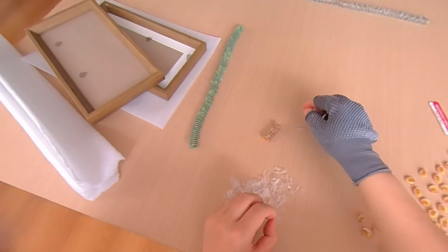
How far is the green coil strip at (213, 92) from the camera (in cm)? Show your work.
Opposite edges: (238, 24), (190, 148)
Physical size ~ 26.2 cm
Apparent size = sqrt((238 - 190)**2 + (148 - 24)**2) = 133 px
Focal length ~ 230 px
Distance from the camera = focal length * physical size / apparent size = 230 * 26.2 / 133 = 45.3 cm
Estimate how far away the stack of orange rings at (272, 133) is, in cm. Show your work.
Opposite edges: (263, 139), (279, 124)
Physical size ~ 3.9 cm
Apparent size = sqrt((279 - 263)**2 + (139 - 124)**2) = 22 px
Distance from the camera = focal length * physical size / apparent size = 230 * 3.9 / 22 = 40.8 cm
